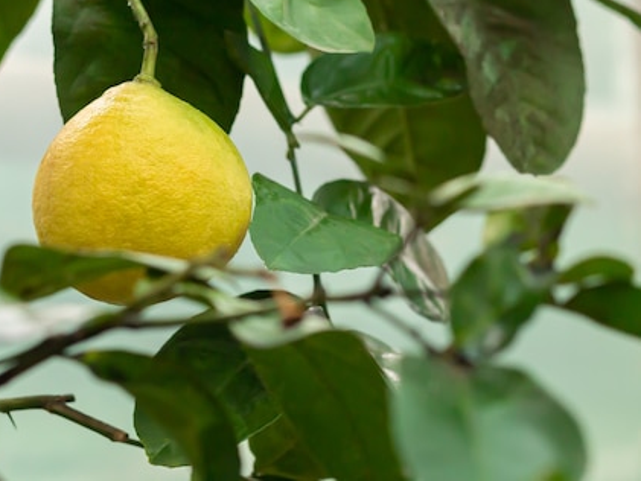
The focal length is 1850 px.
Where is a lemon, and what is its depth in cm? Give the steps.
Location: (140, 183)
Opposite edges: (34, 187), (248, 180)
Span in pixels = sqrt((248 - 34)^2 + (187 - 180)^2) = 214 px
Physical span ≈ 7.8 cm
Distance = focal length * physical span / span in pixels = 1850 * 7.8 / 214 = 67.4 cm
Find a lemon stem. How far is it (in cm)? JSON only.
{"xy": [139, 17], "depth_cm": 73.0}
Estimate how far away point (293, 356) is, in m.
0.658
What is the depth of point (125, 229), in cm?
66.3
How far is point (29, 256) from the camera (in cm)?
56.1
